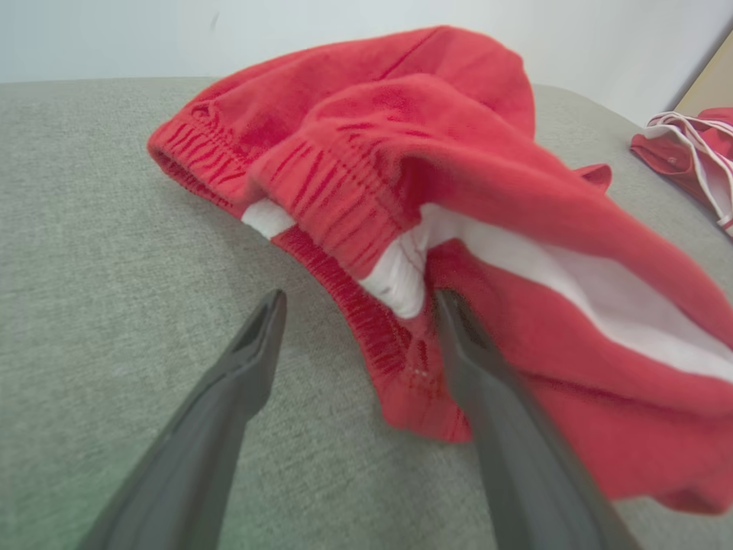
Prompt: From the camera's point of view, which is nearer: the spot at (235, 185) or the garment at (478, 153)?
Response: the garment at (478, 153)

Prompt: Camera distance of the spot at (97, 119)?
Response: 18.7 cm

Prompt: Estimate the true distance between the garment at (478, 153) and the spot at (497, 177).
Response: 0.7 cm

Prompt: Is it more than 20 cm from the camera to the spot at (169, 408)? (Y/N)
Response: N

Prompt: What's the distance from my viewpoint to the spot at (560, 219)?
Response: 7.8 cm

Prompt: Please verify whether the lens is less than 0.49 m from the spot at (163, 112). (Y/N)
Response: Y

